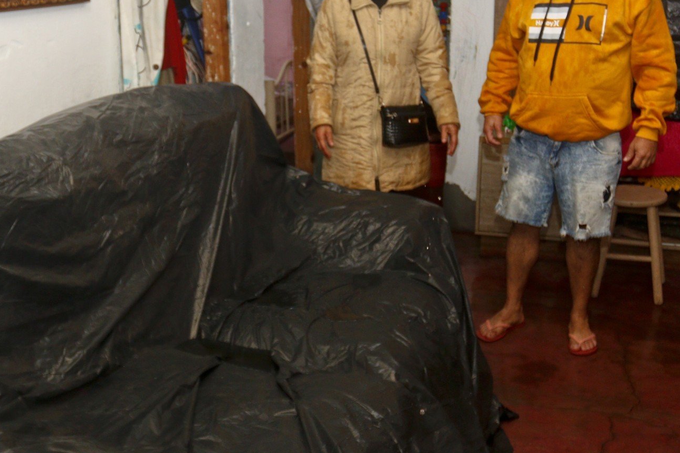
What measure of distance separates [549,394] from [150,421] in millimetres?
1591

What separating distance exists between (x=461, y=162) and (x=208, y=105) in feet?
7.24

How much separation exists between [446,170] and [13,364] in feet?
10.1

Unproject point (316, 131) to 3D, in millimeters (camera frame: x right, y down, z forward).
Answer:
(-87, -355, 3127)

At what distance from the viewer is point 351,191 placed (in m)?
2.81

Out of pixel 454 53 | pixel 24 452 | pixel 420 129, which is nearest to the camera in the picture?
pixel 24 452

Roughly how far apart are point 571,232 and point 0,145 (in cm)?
197

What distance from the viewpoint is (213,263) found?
2.33 m

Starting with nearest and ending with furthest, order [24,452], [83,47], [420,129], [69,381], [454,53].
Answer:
[24,452]
[69,381]
[83,47]
[420,129]
[454,53]

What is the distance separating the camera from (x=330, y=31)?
3.09 metres

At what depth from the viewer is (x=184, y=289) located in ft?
7.37

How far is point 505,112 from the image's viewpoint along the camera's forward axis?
10.7 ft

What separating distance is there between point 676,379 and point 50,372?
212 cm

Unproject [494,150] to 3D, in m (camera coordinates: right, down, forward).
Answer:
(0.72, -0.36, 3.97)

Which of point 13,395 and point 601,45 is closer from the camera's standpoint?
point 13,395

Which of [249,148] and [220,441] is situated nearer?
[220,441]

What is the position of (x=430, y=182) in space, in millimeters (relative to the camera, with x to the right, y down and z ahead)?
(466, -230, 4383)

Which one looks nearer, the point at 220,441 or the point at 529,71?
the point at 220,441

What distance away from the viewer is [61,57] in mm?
2426

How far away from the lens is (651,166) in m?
3.79

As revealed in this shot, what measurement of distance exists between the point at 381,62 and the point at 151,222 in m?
1.25

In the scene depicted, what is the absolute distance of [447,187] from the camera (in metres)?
4.49

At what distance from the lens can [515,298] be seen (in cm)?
329
